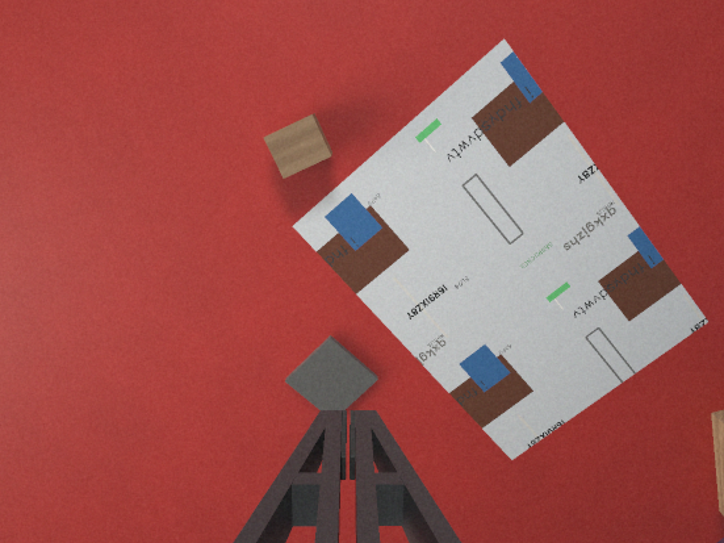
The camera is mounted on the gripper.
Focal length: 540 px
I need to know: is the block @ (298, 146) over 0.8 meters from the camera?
no
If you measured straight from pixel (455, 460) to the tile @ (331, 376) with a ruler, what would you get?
about 0.146 meters
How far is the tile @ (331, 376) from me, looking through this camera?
about 0.468 meters
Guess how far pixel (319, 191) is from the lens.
about 0.425 meters
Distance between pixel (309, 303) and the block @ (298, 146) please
about 0.134 meters
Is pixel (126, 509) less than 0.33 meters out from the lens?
no
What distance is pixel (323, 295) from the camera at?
about 0.452 meters
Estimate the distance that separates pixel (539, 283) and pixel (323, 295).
about 0.180 meters
